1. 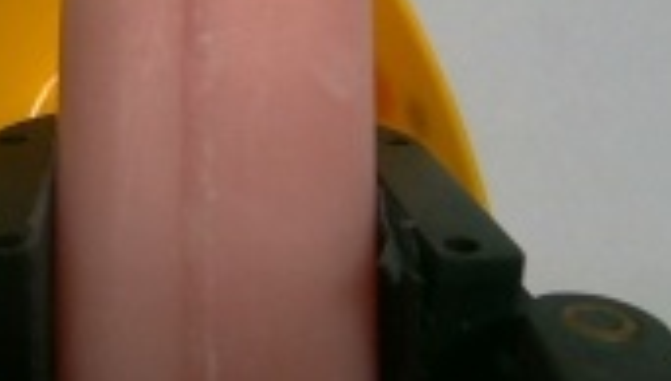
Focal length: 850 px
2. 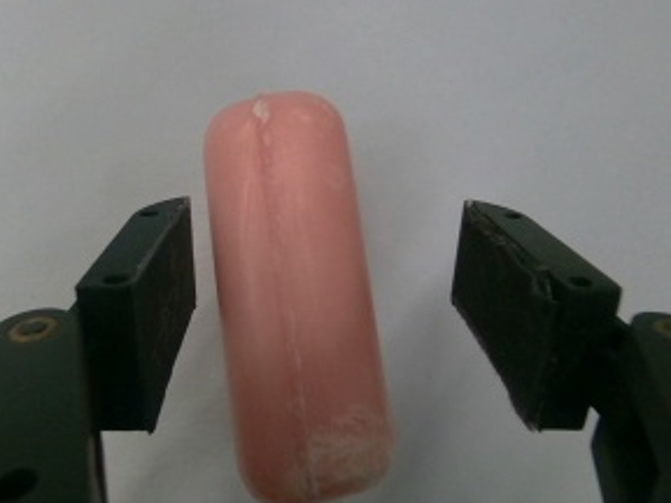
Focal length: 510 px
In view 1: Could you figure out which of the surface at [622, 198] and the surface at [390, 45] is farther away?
the surface at [622, 198]

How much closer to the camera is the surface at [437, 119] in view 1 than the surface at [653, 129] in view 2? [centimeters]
6.4 centimeters

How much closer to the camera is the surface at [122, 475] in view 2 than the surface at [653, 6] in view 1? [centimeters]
5.3 centimeters

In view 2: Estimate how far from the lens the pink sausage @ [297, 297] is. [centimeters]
9.2 centimeters

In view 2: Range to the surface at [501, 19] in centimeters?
16.4 centimeters

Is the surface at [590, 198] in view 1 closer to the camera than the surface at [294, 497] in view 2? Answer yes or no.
no

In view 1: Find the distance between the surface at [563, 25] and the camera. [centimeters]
17.9 centimeters

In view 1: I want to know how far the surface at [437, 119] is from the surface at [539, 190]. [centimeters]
7.5 centimeters

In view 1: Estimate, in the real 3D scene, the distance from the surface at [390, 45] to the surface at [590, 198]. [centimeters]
7.7 centimeters

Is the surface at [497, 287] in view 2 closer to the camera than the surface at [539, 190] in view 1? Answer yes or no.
yes

